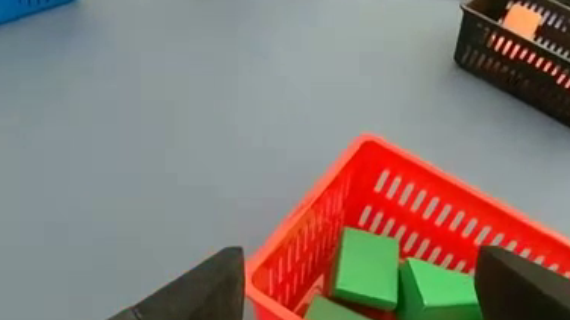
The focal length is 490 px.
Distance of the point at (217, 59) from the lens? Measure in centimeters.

It's 36.5 cm away.

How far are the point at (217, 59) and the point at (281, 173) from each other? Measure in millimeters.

The distance is about 118 mm.

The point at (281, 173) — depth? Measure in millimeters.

294 mm from the camera.

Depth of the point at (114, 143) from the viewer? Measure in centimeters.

I'd say 28.7 cm.

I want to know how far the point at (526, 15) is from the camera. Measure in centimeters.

It's roughly 44.7 cm from the lens.

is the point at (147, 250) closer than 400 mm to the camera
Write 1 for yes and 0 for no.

1

